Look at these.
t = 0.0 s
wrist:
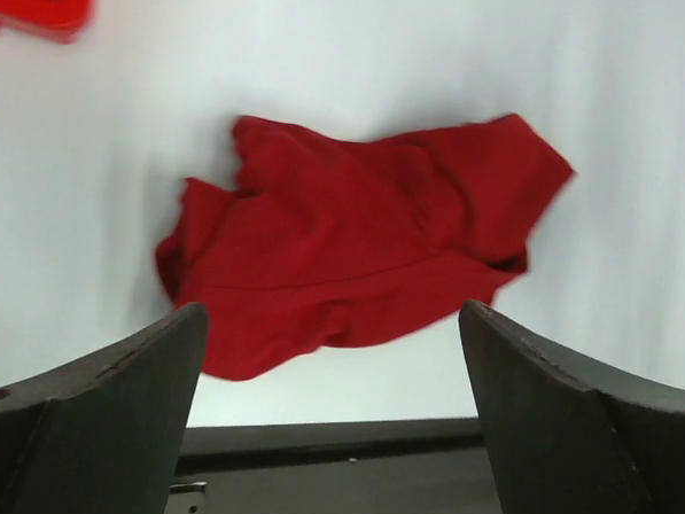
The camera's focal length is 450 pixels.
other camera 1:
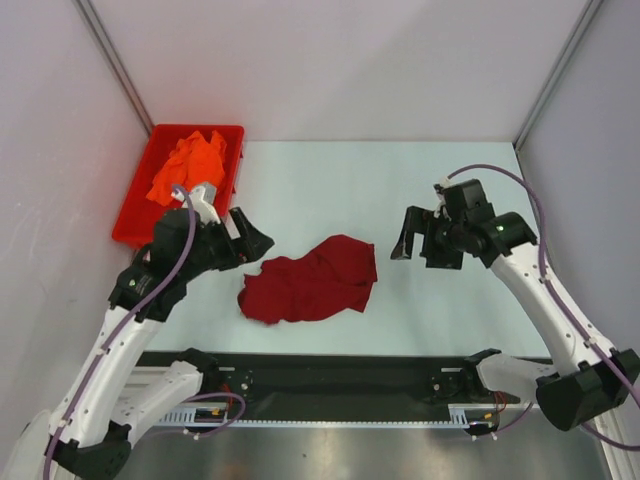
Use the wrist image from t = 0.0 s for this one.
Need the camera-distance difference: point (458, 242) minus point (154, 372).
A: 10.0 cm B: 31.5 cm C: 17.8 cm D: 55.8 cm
B: 31.5 cm
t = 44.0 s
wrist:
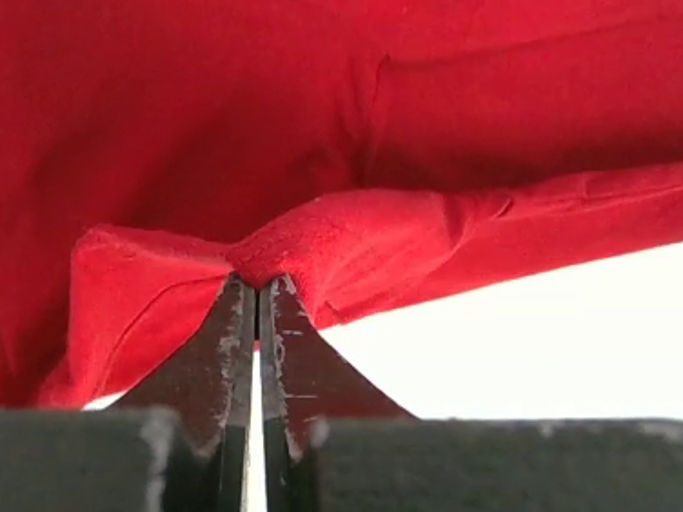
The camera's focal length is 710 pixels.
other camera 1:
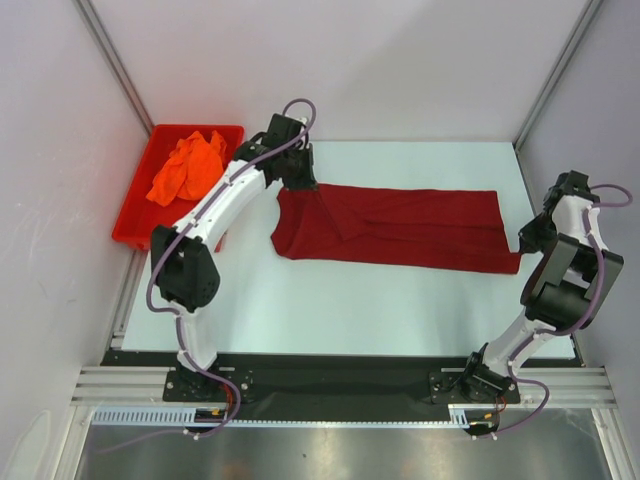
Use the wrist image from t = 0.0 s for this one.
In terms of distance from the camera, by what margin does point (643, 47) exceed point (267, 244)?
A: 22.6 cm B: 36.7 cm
A: 22.6 cm
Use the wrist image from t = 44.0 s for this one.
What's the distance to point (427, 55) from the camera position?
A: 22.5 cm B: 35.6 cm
B: 35.6 cm
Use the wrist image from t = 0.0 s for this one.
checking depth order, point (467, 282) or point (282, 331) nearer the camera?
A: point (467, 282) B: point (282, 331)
B: point (282, 331)
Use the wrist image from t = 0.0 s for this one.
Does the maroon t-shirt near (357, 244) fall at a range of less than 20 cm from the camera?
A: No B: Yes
A: No
